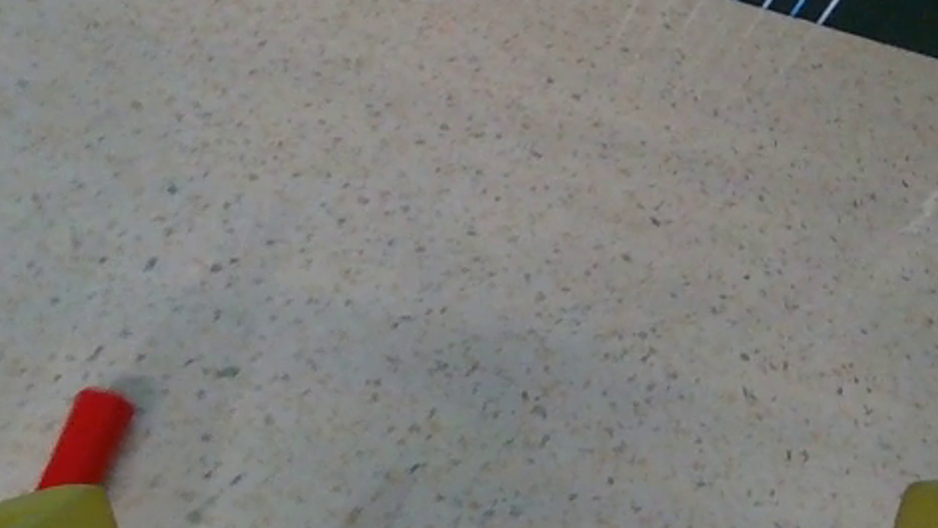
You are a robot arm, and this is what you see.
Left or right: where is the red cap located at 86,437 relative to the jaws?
Left

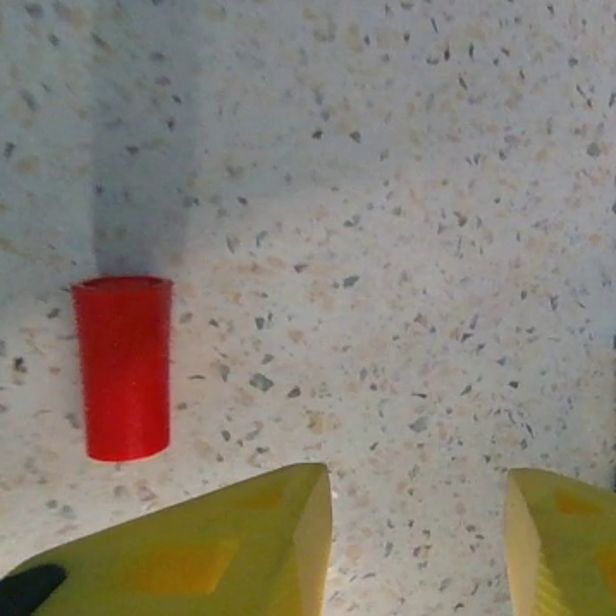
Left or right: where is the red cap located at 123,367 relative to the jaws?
Left

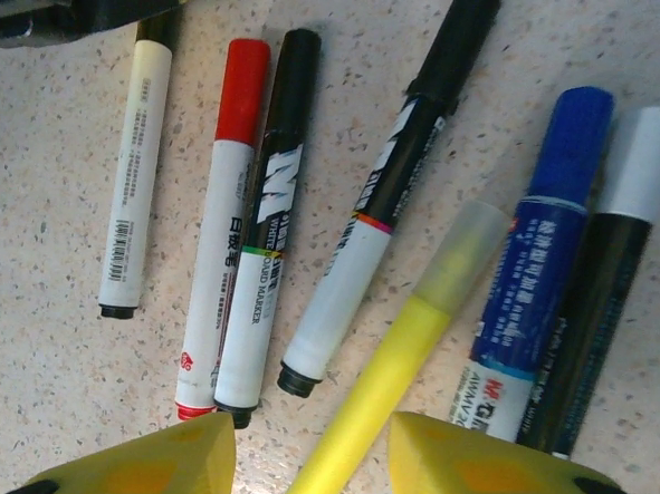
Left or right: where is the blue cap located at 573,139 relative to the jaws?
Right

